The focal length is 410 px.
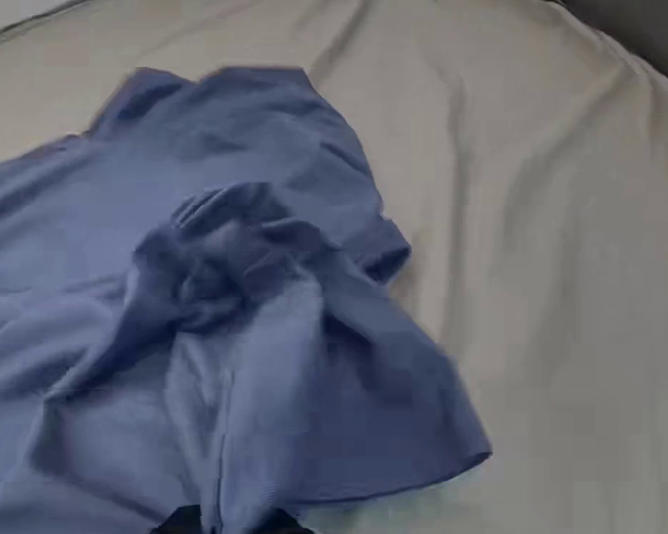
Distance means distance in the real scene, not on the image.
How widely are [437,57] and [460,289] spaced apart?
0.317 meters

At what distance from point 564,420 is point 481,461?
0.173ft

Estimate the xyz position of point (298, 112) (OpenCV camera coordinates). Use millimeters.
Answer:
(-21, -113, 290)

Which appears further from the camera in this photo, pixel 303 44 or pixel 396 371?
pixel 303 44

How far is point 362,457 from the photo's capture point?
144 millimetres

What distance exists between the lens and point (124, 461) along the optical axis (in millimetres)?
131

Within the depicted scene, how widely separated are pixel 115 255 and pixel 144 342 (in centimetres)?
7.4

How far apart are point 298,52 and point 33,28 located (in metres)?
0.889

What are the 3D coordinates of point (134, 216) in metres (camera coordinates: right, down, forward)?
(-0.120, -0.035, 0.232)

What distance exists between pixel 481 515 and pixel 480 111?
31.4 centimetres

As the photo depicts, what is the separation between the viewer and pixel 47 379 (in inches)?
6.06

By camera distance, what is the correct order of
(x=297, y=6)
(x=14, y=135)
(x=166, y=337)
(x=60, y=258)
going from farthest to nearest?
1. (x=297, y=6)
2. (x=14, y=135)
3. (x=60, y=258)
4. (x=166, y=337)

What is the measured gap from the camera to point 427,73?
0.386m

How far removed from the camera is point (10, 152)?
322mm

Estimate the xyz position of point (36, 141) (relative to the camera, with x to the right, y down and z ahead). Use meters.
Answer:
(-0.286, -0.143, 0.329)

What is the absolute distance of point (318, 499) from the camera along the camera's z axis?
13.0 centimetres

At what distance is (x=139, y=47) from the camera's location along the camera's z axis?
47.7cm

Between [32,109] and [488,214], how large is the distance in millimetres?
498

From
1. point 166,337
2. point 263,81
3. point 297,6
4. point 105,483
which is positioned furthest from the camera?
point 297,6

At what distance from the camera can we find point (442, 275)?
0.724ft

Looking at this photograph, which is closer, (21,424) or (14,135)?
(21,424)

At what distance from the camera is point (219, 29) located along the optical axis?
0.494 meters

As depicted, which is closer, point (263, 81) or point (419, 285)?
point (419, 285)
